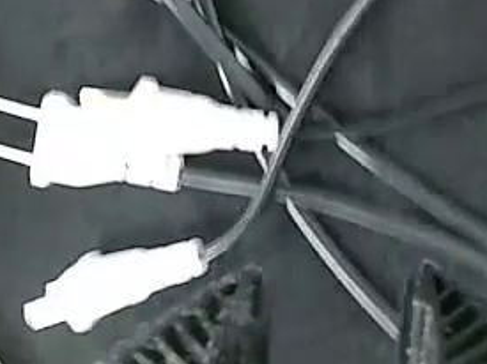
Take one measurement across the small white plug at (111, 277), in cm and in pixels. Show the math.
Physical size ≈ 1.7 cm
Edge pixels: (98, 251), (126, 307)
Size in the image = √((126 - 98)² + (307 - 251)²) = 63 px
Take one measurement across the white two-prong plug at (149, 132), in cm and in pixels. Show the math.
Physical size ≈ 6.3 cm
Edge pixels: (36, 130), (277, 136)
Size in the image = √((277 - 36)² + (136 - 130)²) = 241 px
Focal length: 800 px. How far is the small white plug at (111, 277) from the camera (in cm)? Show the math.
Depth = focal length · physical size / size in the image = 800 · 1.7 / 63 = 21.6 cm
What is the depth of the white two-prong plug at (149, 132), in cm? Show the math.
Depth = focal length · physical size / size in the image = 800 · 6.3 / 241 = 20.9 cm
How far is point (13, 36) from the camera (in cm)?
21.5
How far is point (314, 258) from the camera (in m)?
0.219
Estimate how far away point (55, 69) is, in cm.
21.5
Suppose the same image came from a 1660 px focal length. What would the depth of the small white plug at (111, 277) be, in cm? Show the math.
Depth = focal length · physical size / size in the image = 1660 · 1.7 / 63 = 44.8 cm
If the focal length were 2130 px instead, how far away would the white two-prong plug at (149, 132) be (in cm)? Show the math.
Depth = focal length · physical size / size in the image = 2130 · 6.3 / 241 = 55.7 cm
